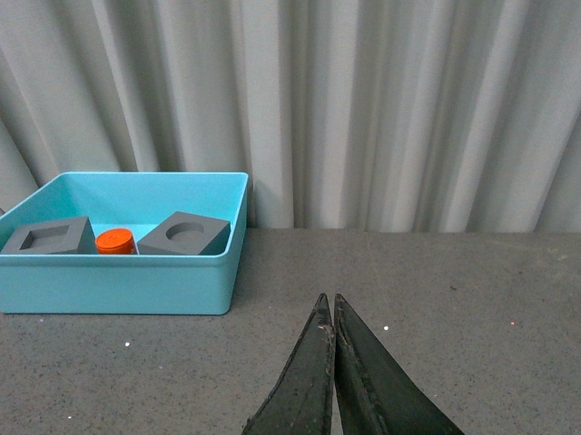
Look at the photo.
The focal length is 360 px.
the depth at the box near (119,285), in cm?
~43.0 centimeters

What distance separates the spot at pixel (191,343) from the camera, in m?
~0.423 meters

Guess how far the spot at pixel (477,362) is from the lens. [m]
~0.399 meters

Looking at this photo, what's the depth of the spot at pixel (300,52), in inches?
~20.7 inches

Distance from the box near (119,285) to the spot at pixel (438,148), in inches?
~20.6 inches

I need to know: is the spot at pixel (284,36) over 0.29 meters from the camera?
yes

